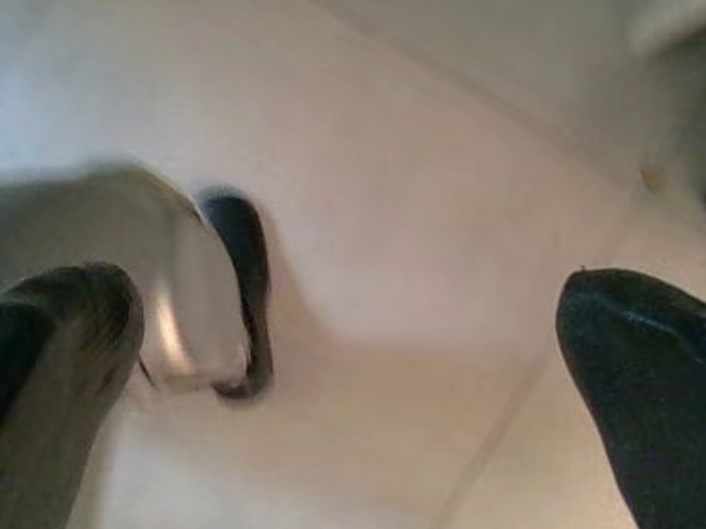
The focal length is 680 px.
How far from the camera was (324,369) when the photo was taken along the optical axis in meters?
0.640

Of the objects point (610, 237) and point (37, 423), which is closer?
point (37, 423)

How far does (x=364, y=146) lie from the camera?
1.954 ft

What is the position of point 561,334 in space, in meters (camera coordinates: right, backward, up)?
(0.031, -0.104, -0.010)

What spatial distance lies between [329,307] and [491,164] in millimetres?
194

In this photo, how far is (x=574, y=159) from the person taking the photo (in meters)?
0.588

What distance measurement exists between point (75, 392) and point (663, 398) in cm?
7.0

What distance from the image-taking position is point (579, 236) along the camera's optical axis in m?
0.598

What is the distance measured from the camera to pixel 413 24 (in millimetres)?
584

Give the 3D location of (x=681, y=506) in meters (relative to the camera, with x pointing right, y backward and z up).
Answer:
(0.037, -0.079, -0.027)

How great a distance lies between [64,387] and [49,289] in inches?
0.48

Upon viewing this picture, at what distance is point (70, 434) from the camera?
3.34 inches

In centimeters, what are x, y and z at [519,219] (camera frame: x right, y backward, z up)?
(14.6, -59.7, 4.0)

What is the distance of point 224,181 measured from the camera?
604 mm

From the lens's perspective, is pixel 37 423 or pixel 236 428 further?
pixel 236 428

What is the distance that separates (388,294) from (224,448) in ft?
0.669

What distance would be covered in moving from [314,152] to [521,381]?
279 mm

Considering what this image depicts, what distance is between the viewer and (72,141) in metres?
0.607

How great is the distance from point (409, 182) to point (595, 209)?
6.38 inches

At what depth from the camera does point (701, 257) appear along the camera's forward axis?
607 millimetres
